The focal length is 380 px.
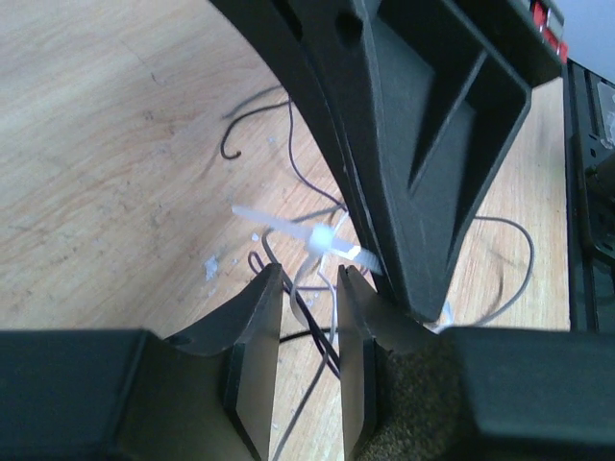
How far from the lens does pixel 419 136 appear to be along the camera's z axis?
110 mm

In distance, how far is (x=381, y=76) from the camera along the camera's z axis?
0.105m

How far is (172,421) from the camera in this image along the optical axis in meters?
0.043

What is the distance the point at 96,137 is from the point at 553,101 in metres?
0.533

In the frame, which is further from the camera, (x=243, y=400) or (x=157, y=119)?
(x=157, y=119)

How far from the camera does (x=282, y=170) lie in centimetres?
28.3

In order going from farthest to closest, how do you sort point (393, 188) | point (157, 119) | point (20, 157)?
1. point (157, 119)
2. point (20, 157)
3. point (393, 188)

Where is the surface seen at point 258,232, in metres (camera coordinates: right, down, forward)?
(-0.032, 0.001, 0.247)

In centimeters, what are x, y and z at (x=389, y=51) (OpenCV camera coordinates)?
(2.4, -5.2, 10.8)

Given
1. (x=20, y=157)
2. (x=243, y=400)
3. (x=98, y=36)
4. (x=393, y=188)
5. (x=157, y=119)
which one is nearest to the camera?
(x=243, y=400)

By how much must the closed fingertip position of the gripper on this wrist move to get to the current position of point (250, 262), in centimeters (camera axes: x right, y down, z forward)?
(-2.9, 0.1, 8.4)

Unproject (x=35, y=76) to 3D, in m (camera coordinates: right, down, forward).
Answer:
(-0.193, -0.110, 0.263)

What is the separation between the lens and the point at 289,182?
0.913 feet

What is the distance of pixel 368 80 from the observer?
94mm

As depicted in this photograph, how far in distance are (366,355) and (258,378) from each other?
29 mm

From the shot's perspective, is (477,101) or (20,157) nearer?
(477,101)

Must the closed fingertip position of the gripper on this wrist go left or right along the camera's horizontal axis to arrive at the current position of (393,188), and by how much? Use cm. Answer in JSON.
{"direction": "right", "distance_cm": 3.0}

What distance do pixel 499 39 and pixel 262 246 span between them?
0.562 ft

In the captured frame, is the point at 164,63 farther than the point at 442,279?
Yes

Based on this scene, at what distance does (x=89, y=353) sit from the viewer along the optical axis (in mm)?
33

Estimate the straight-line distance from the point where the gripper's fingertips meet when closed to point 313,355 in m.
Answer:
0.083

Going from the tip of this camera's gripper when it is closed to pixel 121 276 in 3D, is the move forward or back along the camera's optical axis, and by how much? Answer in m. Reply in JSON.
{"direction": "forward", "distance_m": 0.056}

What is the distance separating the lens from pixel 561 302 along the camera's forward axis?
0.295 m

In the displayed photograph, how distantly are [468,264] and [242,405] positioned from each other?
0.259 m

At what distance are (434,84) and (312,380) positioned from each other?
16.0 cm

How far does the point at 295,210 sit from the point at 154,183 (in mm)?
95

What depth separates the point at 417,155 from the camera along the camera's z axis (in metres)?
0.108
